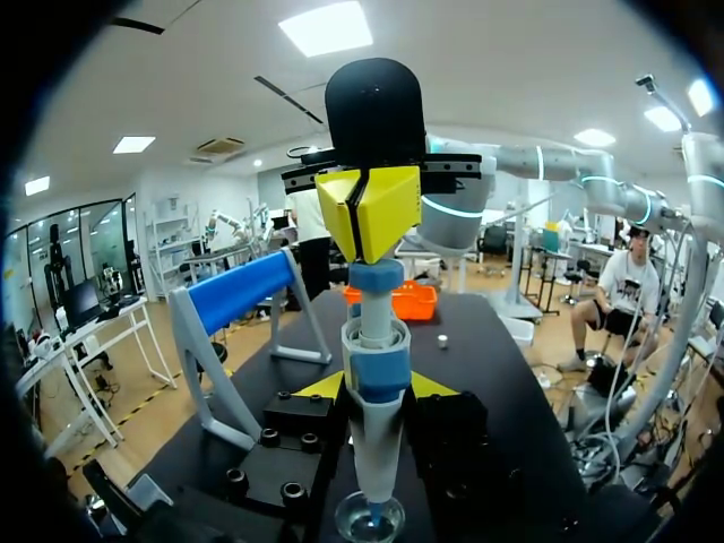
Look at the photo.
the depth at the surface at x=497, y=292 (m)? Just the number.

2.87

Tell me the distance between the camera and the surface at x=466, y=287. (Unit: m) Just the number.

3.37

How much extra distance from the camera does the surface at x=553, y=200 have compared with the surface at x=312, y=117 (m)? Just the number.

1.74

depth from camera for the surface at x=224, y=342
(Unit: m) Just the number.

2.03

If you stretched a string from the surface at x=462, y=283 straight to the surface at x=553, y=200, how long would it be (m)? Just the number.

4.94

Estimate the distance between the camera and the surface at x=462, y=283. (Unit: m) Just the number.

2.10

